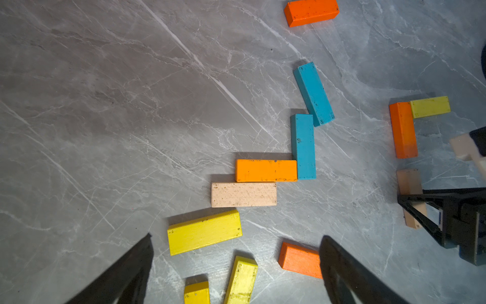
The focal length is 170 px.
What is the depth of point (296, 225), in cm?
24.8
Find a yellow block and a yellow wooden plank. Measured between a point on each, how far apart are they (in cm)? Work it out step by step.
Yellow block: pixel (193, 234), depth ≈ 20.5 cm
Yellow wooden plank: pixel (196, 291), depth ≈ 20.2 cm
Offset across the image ≈ 6.2 cm
Depth offset = 20.5 − 20.2 = 0.3 cm
Straight-line distance = √(offset across the image² + depth offset²) = √(6.2² + 0.3²) = 6.2 cm
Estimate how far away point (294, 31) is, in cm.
27.5
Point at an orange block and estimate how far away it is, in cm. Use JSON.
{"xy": [400, 109], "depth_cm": 28.8}
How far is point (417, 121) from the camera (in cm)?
30.9
